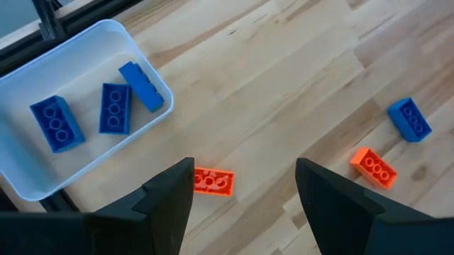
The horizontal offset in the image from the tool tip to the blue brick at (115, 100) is 154mm left.
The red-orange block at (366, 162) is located 303mm from the end effector's fingertips.
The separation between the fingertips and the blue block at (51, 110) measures 288mm.
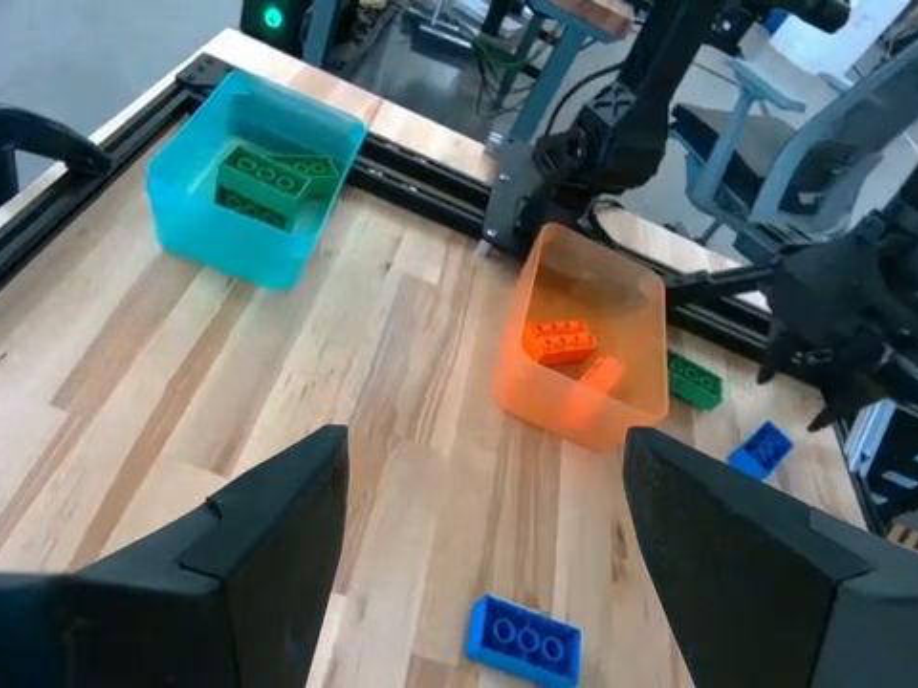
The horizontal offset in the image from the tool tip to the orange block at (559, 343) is 88mm right.
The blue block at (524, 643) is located 298mm from the end effector's fingertips.
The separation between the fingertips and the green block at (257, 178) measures 444mm.
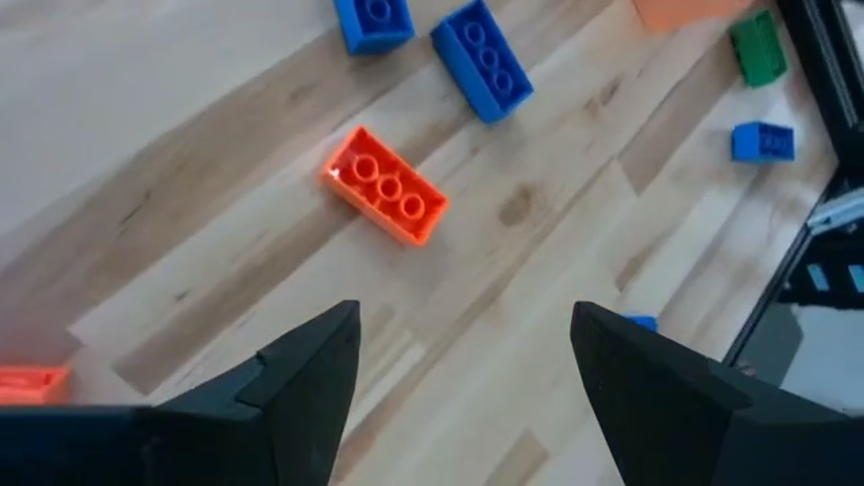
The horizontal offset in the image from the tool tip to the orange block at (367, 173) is 45mm left.
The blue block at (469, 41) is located 198mm from the end effector's fingertips.
